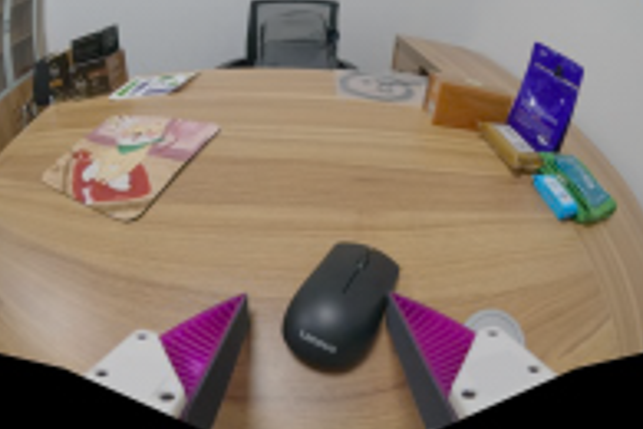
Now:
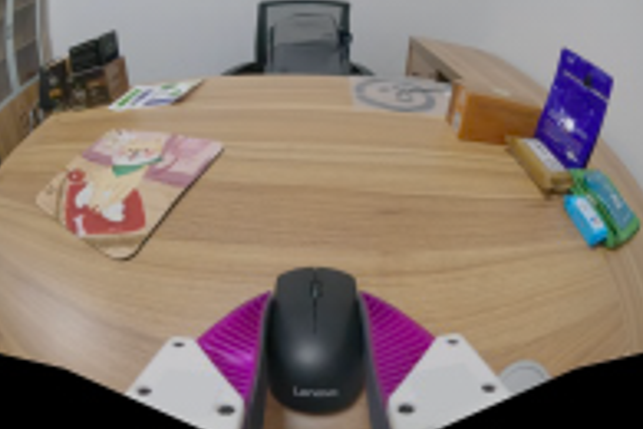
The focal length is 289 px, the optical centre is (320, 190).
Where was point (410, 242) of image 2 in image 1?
[383, 204]
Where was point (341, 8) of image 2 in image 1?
[329, 7]
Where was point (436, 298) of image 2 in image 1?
[406, 249]
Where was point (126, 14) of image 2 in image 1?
[121, 11]
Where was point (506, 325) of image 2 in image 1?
[472, 276]
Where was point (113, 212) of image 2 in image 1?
[120, 183]
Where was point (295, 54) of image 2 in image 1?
[284, 50]
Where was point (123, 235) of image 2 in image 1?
[130, 201]
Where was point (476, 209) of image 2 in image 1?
[445, 181]
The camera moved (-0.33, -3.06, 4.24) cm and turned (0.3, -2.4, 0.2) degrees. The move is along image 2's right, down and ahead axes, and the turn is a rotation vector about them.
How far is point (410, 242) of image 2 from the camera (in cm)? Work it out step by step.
Match in image 1: (383, 204)
Lens distortion: small
Corrected for the turn = (383, 204) rotated by (-0.3, 2.4, -0.2) degrees = (396, 205)
Shift in y = 205 - 242 = -37 px
Pixels from centre = 205 - 190 = 15 px
Depth = (focal length · move down - pixels from centre · move ahead) / shift = (289 · (-3.06) - 15 · 4.24) / (-37) = (-884.34 - 63.6) / (-37) = -947.94 / (-37) = 25.6 cm
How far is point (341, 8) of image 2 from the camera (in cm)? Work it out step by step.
Match in image 1: (329, 7)
Lens distortion: too large to triangulate
Depth by eye ≈ 110.7 cm
